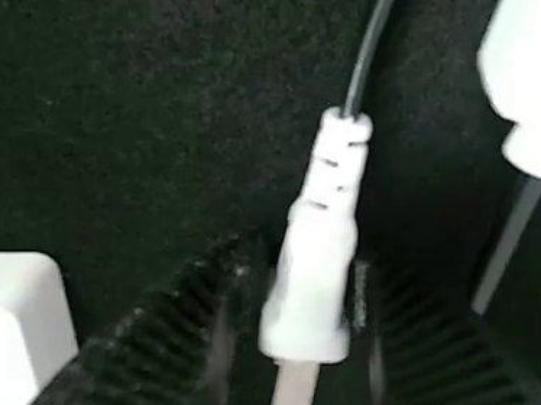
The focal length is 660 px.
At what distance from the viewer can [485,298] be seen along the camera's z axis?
113mm

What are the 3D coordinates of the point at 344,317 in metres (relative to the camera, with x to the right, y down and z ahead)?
(0.013, 0.020, 0.114)

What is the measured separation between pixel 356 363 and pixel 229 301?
37 mm

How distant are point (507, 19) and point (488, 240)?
42 mm

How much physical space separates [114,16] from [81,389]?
54 millimetres

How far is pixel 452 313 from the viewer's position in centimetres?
10.1

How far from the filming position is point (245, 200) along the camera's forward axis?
116 millimetres

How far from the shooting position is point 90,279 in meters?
0.13

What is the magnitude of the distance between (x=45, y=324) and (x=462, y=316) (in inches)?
2.84

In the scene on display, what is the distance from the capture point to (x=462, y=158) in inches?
4.21

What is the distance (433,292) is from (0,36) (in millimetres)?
80

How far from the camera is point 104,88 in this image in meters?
0.11

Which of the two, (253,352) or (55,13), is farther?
(253,352)

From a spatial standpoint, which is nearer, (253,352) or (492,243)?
(492,243)

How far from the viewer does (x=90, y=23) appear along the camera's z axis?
0.338ft

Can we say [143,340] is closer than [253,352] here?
Yes

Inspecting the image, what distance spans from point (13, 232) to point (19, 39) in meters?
0.04

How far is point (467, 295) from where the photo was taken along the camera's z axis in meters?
0.12

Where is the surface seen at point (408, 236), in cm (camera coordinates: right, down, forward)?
(2.4, 0.6, 11.6)

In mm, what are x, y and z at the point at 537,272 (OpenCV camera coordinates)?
(48, 13, 116)

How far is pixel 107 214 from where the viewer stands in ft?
0.39
